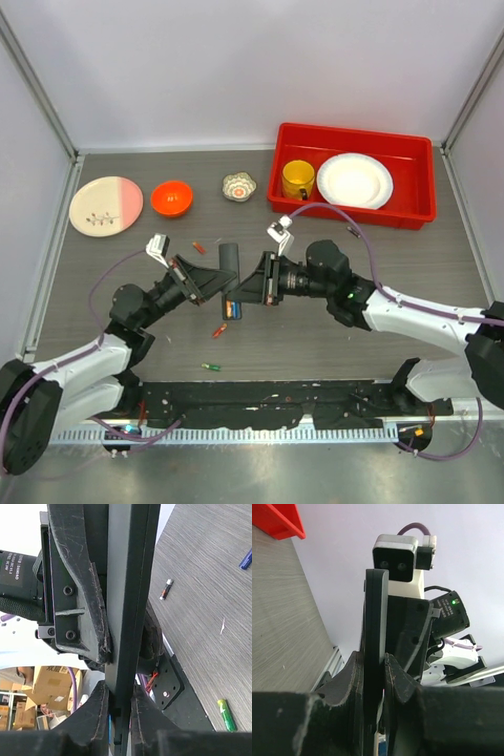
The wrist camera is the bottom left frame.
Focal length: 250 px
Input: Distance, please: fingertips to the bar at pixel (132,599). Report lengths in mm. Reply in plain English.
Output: The bar at pixel (132,599) is located 74 mm from the end effector's fingertips.
